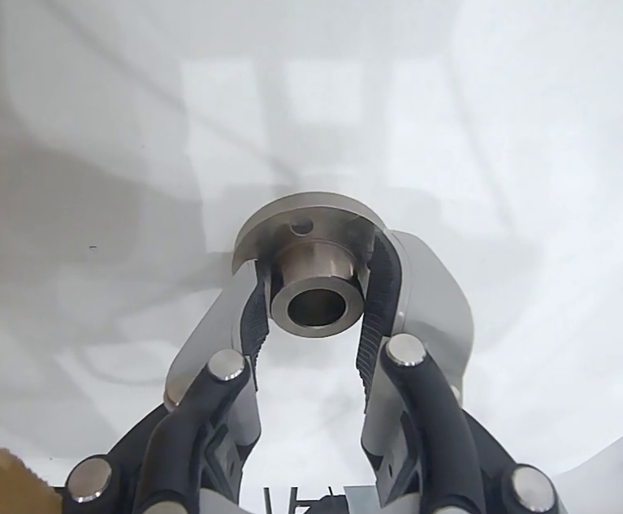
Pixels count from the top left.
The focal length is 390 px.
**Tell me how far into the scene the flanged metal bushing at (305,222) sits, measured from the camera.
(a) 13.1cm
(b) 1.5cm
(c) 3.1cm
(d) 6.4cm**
(a)

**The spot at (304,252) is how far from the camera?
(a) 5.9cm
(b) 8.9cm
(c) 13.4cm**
(c)

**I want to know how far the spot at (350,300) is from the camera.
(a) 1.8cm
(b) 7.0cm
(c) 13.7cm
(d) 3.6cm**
(c)

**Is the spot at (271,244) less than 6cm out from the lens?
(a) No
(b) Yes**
(a)

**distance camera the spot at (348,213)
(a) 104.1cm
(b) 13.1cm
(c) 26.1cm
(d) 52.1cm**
(b)

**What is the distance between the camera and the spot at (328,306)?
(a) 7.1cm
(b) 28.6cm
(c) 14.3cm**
(c)

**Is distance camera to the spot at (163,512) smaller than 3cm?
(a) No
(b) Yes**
(a)

